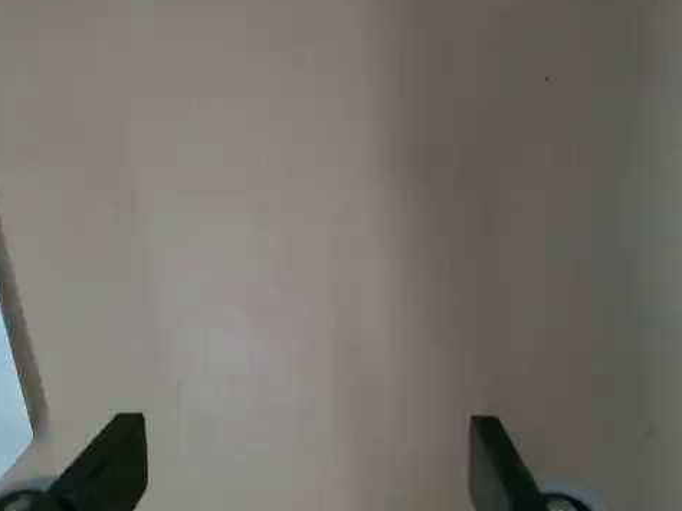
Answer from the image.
In this photo, of point (81, 464) and point (407, 215), the more distant one is point (407, 215).
From the lens, point (194, 123) is about 560 mm away.
Point (358, 377) sits 604 mm from the camera.
Seen from the camera, point (314, 277) lies at a depth of 586 mm.
